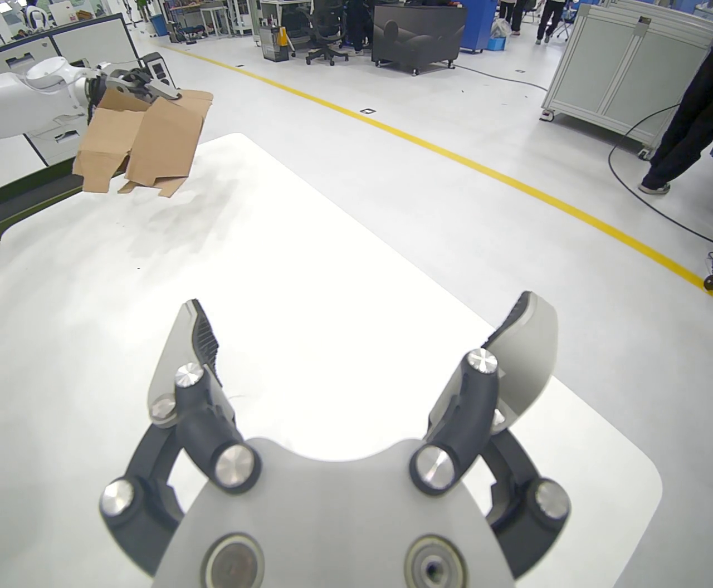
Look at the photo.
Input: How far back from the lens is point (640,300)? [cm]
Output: That's 107.2 cm.
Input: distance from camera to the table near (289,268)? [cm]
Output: That's 40.8 cm.
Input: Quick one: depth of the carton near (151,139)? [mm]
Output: It's 371 mm away.
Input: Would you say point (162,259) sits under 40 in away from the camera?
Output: yes
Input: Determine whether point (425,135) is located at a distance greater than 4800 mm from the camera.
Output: no
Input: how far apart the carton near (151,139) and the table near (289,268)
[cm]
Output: It comes to 27.4 cm.
